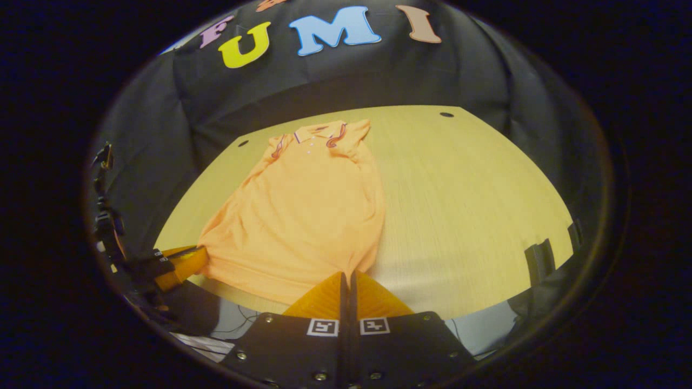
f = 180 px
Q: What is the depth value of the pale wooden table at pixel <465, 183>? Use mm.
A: 251
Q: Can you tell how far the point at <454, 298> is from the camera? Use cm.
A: 13.3
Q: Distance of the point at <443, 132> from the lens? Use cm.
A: 39.3
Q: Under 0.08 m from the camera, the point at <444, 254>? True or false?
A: false
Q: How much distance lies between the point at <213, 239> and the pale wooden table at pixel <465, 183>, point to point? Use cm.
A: 45.9
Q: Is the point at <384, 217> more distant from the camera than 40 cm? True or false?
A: false
